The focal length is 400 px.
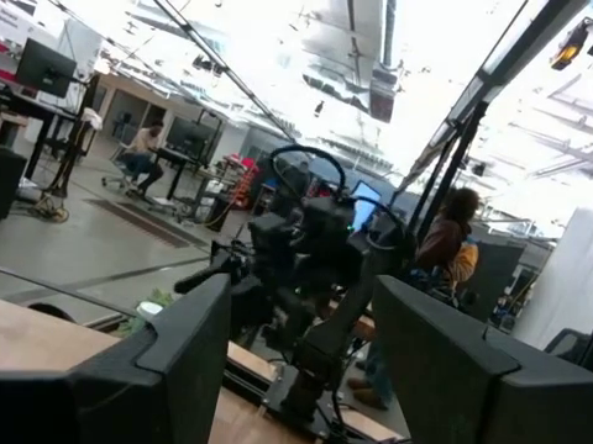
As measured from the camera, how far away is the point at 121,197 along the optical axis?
17.375ft

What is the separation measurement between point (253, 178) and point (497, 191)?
2.994 metres

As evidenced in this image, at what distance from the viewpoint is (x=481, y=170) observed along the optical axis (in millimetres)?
4826

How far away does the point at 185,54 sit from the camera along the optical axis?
515.8 cm

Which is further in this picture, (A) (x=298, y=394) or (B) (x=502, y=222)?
(B) (x=502, y=222)

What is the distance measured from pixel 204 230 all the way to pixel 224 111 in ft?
5.342

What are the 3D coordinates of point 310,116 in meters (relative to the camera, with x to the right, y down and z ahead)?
(0.173, -1.359, 5.183)

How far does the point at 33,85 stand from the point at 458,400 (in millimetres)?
4369

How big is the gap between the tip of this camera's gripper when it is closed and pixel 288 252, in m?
0.369

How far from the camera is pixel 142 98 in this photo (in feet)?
17.320

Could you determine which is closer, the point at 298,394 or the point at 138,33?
the point at 298,394

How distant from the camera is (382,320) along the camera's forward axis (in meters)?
0.096

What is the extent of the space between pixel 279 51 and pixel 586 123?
3.404 meters

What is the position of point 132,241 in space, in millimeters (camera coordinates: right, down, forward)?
(-1655, 193, 3938)

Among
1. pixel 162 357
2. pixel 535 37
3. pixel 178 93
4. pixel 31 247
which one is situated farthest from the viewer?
pixel 178 93

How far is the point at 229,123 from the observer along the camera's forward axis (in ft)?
17.591

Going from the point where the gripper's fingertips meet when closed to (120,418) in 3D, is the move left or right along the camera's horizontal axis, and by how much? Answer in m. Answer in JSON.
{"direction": "left", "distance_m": 0.022}

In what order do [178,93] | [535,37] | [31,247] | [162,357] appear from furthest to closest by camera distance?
[178,93]
[31,247]
[535,37]
[162,357]

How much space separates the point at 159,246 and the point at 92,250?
950 mm

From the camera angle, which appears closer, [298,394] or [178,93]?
[298,394]

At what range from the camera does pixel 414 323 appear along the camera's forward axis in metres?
0.082

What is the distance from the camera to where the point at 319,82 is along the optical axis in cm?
505.5

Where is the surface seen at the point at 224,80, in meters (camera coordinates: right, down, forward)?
(-0.958, -1.859, 5.220)

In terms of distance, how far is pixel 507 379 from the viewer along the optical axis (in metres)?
0.058

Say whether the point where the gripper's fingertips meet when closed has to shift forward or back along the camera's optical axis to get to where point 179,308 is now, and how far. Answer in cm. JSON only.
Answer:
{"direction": "back", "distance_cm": 3.1}

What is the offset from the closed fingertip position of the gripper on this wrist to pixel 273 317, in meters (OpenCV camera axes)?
(-0.031, 0.091, 0.352)

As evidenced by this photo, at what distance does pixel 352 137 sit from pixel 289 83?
107.5 centimetres
